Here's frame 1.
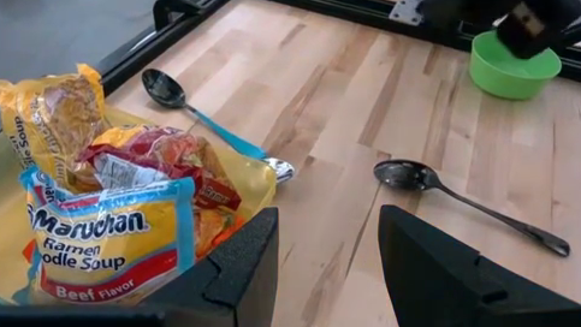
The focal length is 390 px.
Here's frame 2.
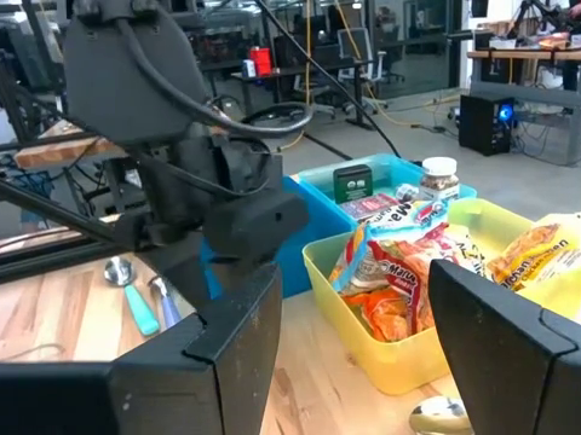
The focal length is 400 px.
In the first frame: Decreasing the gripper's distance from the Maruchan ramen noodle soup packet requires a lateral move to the left.
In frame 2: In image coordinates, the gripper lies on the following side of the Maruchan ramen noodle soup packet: left.
